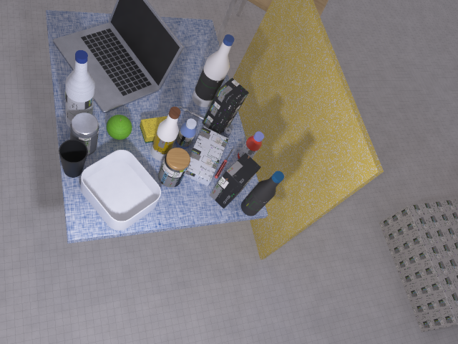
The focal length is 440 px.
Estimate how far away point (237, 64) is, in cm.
250.3
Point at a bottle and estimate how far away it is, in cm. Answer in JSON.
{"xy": [213, 74], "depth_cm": 136.9}
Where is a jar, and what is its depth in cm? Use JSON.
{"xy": [85, 130], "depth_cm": 119.9}
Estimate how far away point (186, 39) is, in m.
1.64
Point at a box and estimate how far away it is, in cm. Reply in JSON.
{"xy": [235, 180], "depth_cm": 122.9}
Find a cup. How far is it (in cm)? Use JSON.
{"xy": [73, 155], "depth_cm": 125.0}
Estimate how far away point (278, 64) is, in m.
1.72
